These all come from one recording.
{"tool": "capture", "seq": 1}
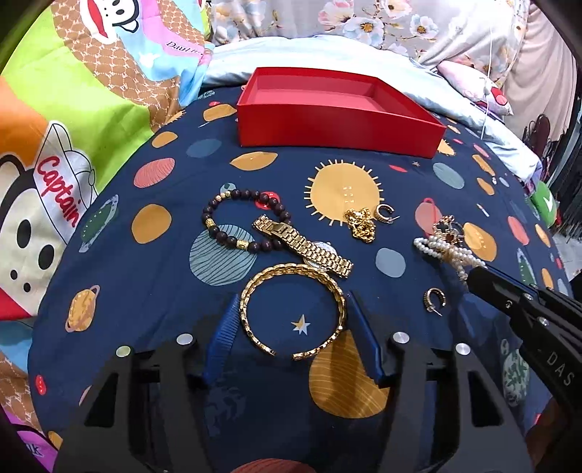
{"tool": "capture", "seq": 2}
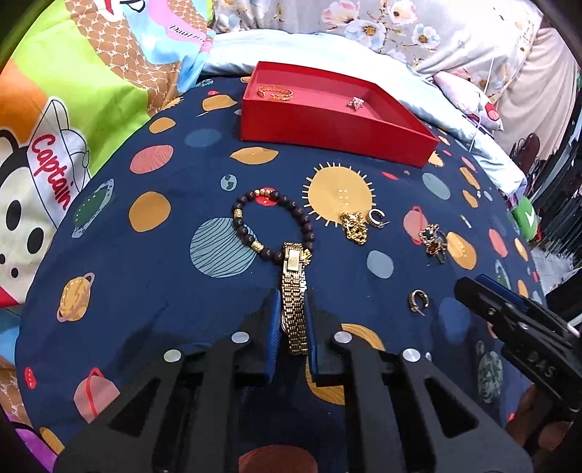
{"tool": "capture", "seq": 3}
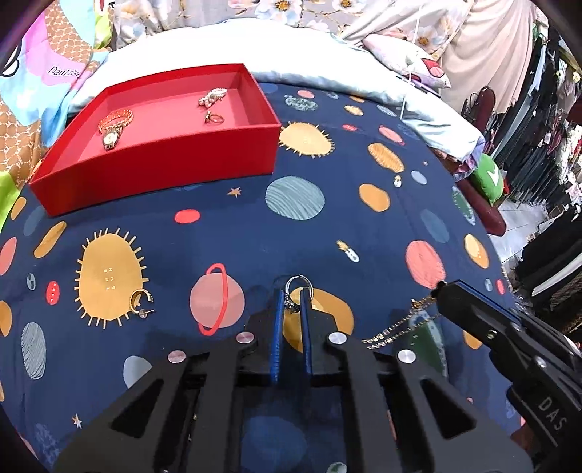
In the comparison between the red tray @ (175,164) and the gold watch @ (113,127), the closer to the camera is the red tray.
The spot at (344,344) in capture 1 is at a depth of 0.11 metres.
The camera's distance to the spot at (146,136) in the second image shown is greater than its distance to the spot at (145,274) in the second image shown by 0.09 metres.
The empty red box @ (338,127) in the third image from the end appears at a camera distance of 0.21 metres.
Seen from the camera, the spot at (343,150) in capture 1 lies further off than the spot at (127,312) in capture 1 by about 0.11 metres.
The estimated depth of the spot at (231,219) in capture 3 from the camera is 0.16 metres.
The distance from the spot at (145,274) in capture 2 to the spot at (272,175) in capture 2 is 0.13 metres.
